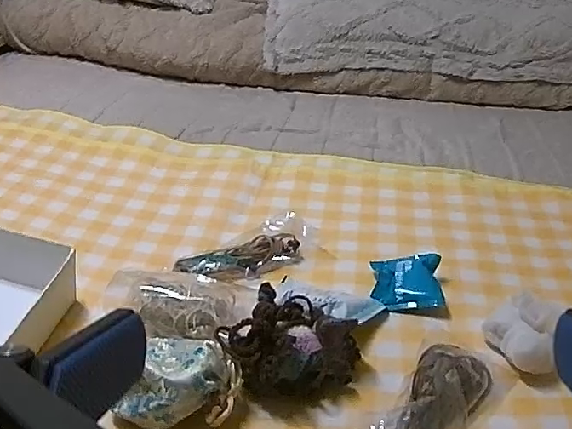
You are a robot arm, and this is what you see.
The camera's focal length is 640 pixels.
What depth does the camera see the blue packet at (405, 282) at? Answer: Maybe 53 centimetres.
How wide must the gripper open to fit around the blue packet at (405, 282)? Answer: Around 5 centimetres across.
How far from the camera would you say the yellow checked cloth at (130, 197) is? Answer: 66 centimetres or so.
